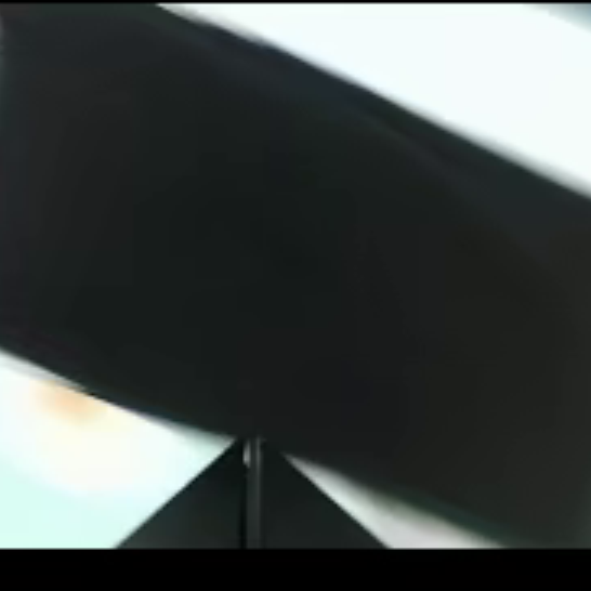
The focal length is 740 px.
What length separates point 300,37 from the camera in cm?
44.1

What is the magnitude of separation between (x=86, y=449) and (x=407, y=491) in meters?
0.21

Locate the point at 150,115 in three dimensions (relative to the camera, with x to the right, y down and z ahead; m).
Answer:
(-0.086, -0.107, 0.440)

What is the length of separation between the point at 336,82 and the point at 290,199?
0.07 m

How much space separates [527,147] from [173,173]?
203mm

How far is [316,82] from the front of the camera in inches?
17.07

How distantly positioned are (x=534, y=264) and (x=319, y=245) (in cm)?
12.2

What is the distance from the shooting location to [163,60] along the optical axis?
0.44 meters

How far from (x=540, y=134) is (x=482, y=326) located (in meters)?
0.11

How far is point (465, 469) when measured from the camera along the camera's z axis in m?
0.45

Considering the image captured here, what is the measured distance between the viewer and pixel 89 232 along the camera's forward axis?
0.45 m

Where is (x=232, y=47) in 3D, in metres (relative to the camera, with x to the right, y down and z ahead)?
(-0.037, -0.145, 0.436)

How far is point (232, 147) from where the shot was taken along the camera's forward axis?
43.8 cm

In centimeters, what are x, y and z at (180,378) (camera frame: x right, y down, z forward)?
(-7.2, 5.2, 46.0)

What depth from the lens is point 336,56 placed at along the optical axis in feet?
1.44

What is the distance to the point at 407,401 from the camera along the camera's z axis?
17.66 inches

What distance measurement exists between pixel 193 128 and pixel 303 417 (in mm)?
186

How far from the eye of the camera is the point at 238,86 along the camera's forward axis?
43.5 centimetres
